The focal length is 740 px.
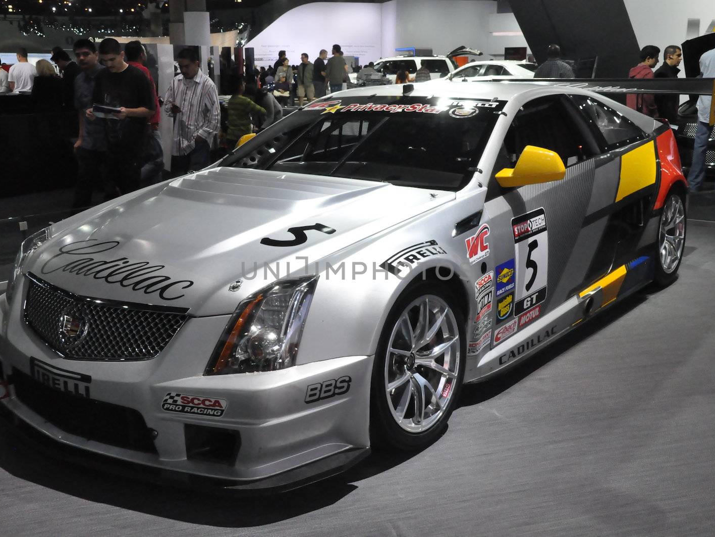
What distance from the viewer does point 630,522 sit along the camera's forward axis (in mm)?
2332

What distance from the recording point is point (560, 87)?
151 inches

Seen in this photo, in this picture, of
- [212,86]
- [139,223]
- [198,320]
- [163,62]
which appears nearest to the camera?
[198,320]

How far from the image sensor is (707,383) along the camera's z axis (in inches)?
133

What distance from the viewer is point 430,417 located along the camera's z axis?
2.79m

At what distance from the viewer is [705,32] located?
1294 cm

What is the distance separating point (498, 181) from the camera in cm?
308

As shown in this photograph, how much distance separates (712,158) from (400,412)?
7.45 metres

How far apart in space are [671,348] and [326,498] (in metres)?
2.20

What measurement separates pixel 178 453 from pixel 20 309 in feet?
2.91

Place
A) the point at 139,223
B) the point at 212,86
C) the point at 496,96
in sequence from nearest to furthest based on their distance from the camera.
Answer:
1. the point at 139,223
2. the point at 496,96
3. the point at 212,86

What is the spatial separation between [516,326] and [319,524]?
4.37ft

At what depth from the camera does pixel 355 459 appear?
7.78 feet

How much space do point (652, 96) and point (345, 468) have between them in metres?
7.22

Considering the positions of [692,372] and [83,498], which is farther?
[692,372]

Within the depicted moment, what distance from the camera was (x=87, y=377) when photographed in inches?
90.0

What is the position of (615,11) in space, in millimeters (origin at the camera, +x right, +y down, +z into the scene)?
(4727, -4691, 13636)

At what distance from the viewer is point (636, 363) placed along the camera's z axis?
3613 mm

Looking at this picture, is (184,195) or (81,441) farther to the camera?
(184,195)

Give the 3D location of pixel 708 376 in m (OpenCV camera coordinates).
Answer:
(1.63, 0.50, 3.47)

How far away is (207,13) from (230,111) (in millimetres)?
5572

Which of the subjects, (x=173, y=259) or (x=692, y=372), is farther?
(x=692, y=372)

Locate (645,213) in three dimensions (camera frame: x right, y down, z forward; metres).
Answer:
(1.62, -0.31, 4.18)
